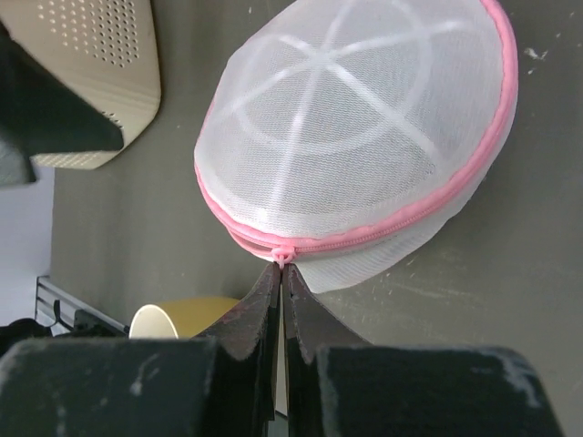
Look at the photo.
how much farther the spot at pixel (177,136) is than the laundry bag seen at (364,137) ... 0.309 meters
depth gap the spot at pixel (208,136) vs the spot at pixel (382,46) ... 0.025 meters
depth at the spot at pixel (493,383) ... 0.031 meters
